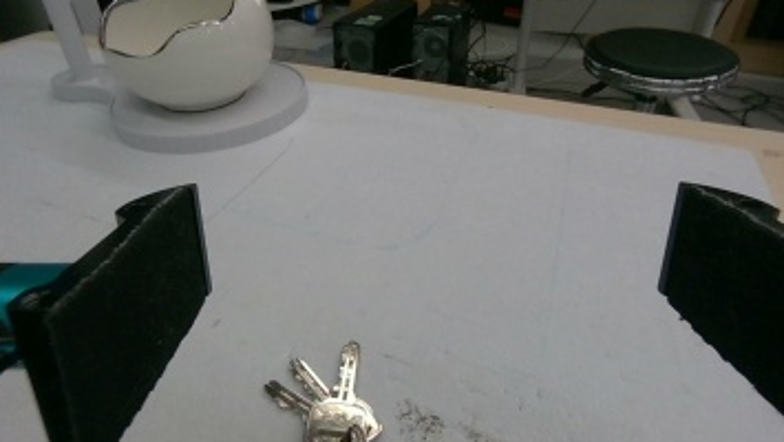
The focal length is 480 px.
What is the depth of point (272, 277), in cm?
25.5
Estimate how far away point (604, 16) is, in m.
2.088
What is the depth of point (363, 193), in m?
0.315
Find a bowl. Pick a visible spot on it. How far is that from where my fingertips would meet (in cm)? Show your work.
Where the fingertips would meet: pixel (419, 210), depth: about 11.2 cm
Bowl: pixel (184, 34), depth: about 33.3 cm
Forward = object depth - fingertip depth = 33.3 - 11.2 = 22.1 cm
Right of the fingertips: about -14.6 cm
Down from the fingertips: about -11.0 cm
Distance = sqrt(forward^2 + right^2 + down^2) = sqrt(22.1^2 + (-14.6)^2 + (-11.0)^2) = 28.7 cm
